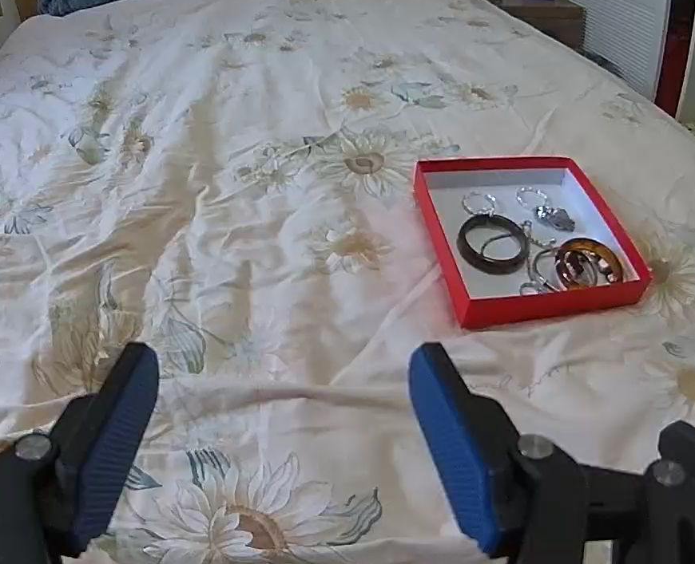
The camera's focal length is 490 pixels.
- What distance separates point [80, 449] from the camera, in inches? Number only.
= 3
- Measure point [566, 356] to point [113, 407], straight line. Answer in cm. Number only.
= 38
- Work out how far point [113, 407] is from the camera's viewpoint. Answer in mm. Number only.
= 88
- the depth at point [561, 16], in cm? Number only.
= 167
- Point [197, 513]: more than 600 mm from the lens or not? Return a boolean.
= false
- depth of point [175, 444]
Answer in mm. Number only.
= 346
